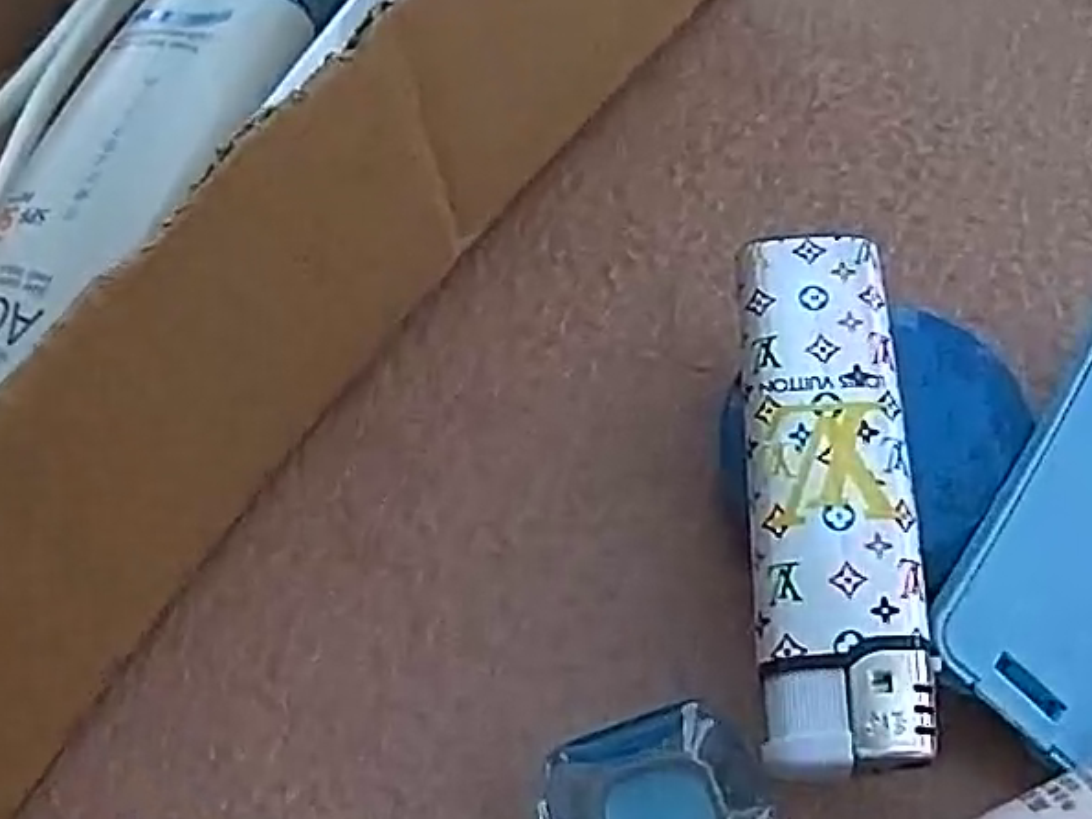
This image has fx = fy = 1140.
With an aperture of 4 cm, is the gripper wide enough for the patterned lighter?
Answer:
Yes
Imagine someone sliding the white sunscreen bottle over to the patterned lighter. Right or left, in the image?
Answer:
Right
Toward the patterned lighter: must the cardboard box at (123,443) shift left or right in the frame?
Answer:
Right
